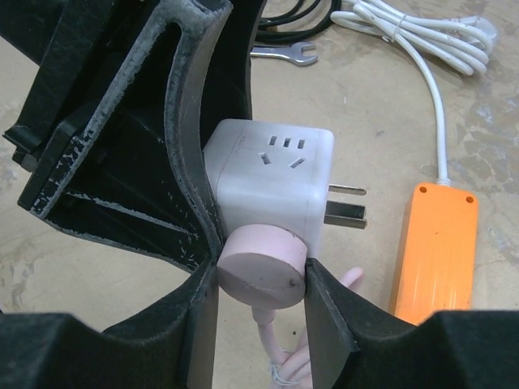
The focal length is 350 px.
Q: What is the camera-relative position of the long orange power strip, in centimetres, with the axes x forward, y left, z up?
A: (25.9, -12.3, -5.2)
Q: What translation vector, in centimetres, points from the camera to the pink round plug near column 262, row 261? Axes: x forward, y left, z up.
A: (12.6, 0.2, -2.2)
